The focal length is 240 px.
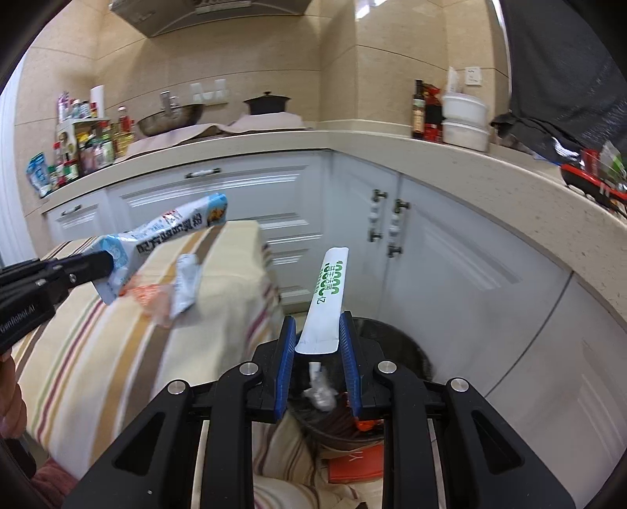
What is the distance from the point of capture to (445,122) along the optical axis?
2.129 feet

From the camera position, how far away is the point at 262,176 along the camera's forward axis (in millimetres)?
725

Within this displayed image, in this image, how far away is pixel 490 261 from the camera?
0.24 meters

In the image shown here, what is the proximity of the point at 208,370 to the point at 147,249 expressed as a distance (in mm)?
121

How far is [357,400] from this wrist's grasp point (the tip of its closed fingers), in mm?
64

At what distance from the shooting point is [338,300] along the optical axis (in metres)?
0.14

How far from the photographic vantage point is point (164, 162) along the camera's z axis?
1.932 feet

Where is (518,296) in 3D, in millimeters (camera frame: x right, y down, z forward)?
(231, 38, 202)

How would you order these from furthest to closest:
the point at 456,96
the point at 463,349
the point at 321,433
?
the point at 456,96 → the point at 463,349 → the point at 321,433

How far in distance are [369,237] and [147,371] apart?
465 mm

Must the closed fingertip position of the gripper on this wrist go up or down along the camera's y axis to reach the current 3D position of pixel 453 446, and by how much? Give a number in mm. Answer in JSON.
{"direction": "down", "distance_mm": 16}

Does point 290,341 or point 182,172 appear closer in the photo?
point 290,341

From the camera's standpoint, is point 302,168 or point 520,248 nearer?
point 520,248

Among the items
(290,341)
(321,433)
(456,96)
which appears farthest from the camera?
(456,96)

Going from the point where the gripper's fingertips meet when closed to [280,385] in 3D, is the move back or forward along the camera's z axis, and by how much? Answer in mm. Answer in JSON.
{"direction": "back", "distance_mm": 55}

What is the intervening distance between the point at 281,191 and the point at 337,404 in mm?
645

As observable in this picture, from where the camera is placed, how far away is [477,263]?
0.872 ft

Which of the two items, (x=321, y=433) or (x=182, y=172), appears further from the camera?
(x=182, y=172)

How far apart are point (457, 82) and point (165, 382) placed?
1168 millimetres

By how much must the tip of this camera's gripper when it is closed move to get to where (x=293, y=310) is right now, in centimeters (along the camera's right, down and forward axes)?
(-10.6, 17.7, 93.9)

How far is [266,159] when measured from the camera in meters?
0.69

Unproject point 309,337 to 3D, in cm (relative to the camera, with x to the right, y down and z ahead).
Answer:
(-0.4, 3.9, 12.2)

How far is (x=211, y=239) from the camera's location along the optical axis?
0.42m

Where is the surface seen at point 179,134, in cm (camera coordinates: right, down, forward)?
(-47.9, -44.9, 64.9)

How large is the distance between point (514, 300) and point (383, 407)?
10.07 inches

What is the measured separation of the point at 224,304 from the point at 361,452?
0.57 meters

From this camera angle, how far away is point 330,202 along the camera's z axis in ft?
2.70
